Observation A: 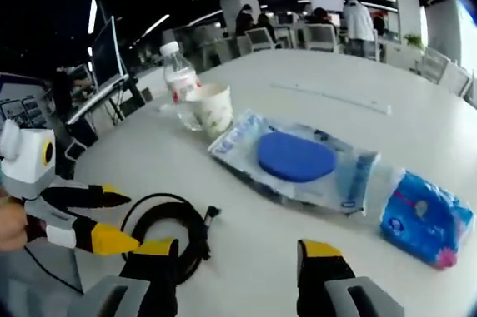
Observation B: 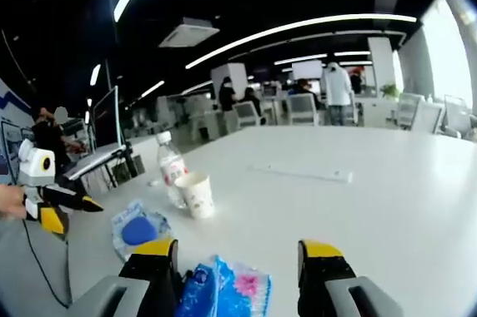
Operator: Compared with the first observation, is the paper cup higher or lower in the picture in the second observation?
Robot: lower
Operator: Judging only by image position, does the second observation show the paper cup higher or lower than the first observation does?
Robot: lower
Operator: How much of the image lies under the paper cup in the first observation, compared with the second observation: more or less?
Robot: more
